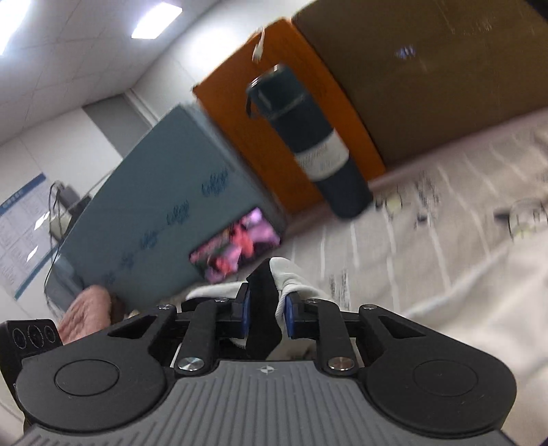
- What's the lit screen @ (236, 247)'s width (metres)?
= 0.067
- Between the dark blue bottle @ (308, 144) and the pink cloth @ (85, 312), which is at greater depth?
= pink cloth
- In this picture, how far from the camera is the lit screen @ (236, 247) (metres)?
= 0.433
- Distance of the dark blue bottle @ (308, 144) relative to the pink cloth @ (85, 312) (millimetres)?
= 539
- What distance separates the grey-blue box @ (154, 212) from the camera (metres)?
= 0.422
